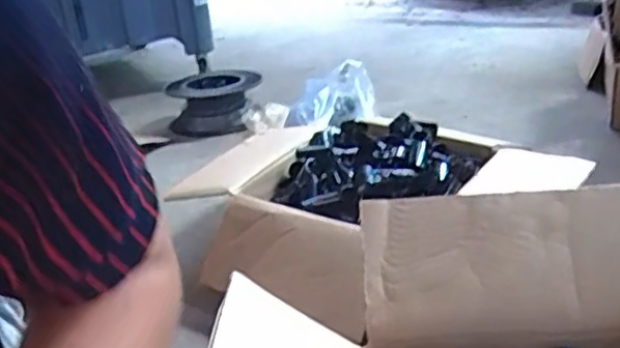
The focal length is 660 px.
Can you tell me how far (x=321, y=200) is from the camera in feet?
2.98

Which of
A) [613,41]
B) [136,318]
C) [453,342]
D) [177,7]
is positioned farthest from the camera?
[177,7]

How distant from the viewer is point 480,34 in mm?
2532

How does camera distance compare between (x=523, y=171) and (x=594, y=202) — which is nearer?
(x=594, y=202)

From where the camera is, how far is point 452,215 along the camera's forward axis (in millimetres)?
632

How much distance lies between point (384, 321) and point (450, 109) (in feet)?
3.71

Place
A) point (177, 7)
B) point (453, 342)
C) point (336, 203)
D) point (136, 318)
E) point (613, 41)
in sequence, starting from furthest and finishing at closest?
point (177, 7), point (613, 41), point (336, 203), point (453, 342), point (136, 318)

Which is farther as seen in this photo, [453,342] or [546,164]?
[546,164]

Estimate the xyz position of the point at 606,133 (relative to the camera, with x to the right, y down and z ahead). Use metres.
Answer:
(0.616, -0.085, 1.367)

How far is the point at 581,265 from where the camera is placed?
0.61 meters

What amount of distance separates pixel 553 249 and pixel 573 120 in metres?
0.93

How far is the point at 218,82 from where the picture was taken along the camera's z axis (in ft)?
5.68

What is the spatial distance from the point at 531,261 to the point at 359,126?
0.56 meters

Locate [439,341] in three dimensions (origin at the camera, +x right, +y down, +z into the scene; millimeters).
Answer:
(120, 155, 610)

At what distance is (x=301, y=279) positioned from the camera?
0.79m

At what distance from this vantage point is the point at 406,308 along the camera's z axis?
60.9cm

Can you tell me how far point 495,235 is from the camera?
625 millimetres

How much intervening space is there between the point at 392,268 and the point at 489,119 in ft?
3.60

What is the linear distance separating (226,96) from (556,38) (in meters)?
1.27

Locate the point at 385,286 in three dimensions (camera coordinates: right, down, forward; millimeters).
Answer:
(70, 105, 618)

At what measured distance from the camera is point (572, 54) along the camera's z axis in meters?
2.13

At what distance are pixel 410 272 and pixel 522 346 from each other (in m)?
0.12

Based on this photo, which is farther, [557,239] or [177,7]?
[177,7]
